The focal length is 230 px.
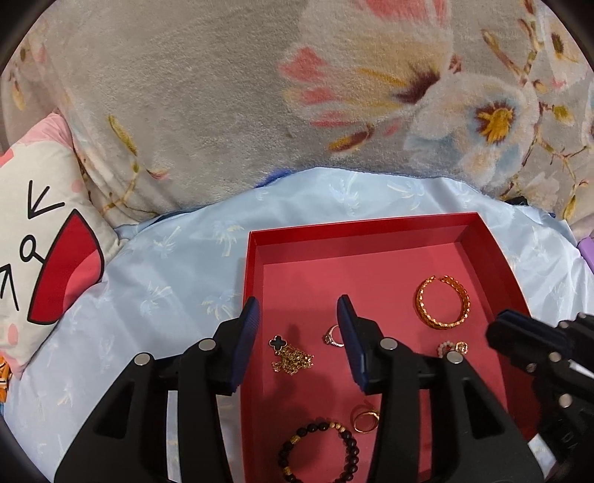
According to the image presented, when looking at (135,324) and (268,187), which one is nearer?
(135,324)

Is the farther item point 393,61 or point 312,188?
point 312,188

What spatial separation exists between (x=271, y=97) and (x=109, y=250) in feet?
1.065

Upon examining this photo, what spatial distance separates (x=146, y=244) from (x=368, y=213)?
29.4 centimetres

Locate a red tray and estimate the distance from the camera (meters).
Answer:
[357,226], 0.199 meters

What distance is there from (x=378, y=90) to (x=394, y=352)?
22.6 cm

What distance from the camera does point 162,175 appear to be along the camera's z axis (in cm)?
27.0

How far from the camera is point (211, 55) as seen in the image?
0.155m

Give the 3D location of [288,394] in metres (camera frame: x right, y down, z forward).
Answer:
(-0.007, 0.119, 0.149)

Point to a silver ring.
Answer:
[330, 341]

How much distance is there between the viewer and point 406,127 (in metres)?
0.214

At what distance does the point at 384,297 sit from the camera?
7.73 inches

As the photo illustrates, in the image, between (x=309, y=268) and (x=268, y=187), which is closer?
(x=309, y=268)

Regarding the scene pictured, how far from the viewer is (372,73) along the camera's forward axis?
0.168 m

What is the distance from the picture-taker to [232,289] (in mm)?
224

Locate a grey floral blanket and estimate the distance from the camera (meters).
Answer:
[223,93], 0.192 meters

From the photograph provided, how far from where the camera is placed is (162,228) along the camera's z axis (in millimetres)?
285

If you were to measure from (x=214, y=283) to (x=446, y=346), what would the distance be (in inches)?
9.34

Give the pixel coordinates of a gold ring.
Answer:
(368, 414)

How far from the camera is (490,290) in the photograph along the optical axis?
17.0cm

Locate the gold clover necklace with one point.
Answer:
(291, 355)

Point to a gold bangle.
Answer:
(444, 325)

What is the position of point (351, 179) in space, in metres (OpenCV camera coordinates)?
(0.065, -0.074, 0.263)
